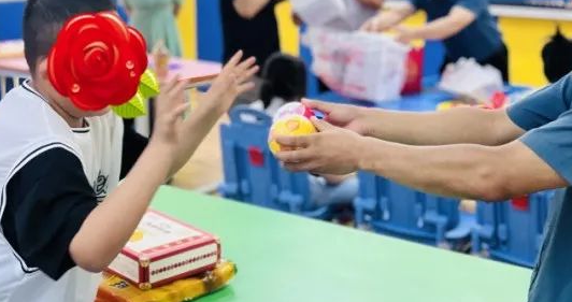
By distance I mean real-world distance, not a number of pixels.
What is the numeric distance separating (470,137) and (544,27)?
4.22 meters

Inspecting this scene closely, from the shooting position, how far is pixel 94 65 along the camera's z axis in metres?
1.10

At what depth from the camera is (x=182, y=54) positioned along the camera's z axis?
668cm

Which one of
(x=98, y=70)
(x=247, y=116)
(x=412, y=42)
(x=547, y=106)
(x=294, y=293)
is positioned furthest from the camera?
(x=412, y=42)

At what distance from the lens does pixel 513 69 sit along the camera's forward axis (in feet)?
18.3

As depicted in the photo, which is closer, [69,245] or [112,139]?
[69,245]

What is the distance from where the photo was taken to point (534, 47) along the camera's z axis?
5475 millimetres

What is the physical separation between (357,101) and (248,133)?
25.7 inches

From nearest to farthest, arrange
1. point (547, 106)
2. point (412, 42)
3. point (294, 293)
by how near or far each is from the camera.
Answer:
point (547, 106) < point (294, 293) < point (412, 42)

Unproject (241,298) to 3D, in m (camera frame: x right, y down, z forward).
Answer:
(-0.09, 0.29, 1.63)

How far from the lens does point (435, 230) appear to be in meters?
2.89

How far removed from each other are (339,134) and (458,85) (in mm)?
2496

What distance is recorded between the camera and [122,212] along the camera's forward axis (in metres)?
1.16

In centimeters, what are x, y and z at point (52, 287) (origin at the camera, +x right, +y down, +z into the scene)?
(-38, 22, 133)

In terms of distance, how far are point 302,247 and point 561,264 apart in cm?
77

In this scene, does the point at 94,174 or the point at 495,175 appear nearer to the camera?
the point at 495,175

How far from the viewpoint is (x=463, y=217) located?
10.0ft

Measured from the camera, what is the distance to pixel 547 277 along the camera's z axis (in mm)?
1226

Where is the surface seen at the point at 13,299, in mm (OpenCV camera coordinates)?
(-439, 239, 1324)

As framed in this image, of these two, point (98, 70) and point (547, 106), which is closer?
point (98, 70)

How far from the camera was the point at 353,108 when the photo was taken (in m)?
1.60

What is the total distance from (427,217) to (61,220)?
1880 millimetres

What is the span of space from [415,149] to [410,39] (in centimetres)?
253
